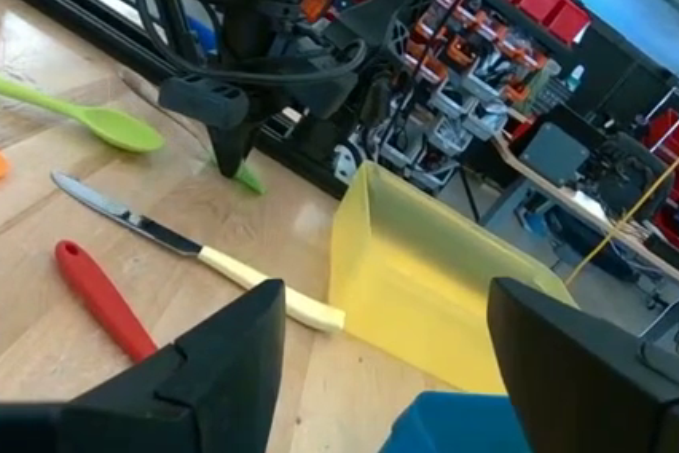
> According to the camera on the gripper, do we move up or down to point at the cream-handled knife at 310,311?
Aiming the end effector at the cream-handled knife at 310,311 requires, in the camera image, a move down.
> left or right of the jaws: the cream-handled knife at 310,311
To reach the cream-handled knife at 310,311, the hand has to go left.
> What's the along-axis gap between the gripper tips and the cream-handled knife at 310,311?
Measured along the approach axis, the fingertips are short of the cream-handled knife at 310,311 by 21.0 cm.
